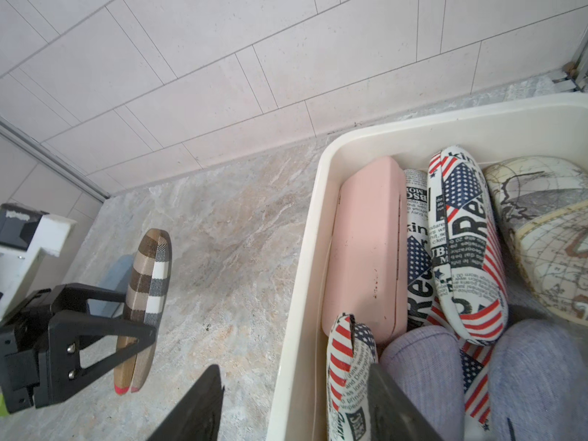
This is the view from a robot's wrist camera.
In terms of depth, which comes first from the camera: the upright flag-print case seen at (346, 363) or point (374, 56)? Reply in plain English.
Checking the upright flag-print case seen at (346, 363) against point (374, 56), the one with less depth is the upright flag-print case seen at (346, 363).
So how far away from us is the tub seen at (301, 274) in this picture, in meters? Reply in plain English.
The distance from the camera to the tub seen at (301, 274) is 0.212m.
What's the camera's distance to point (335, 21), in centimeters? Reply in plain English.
Point (335, 21) appears at a camera distance of 43.0cm.
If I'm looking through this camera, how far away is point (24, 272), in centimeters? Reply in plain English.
From where the picture was taken, point (24, 272) is about 18.5cm away.
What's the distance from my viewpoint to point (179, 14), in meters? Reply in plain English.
Point (179, 14) has a depth from the camera of 0.428m.
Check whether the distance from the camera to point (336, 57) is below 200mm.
No.
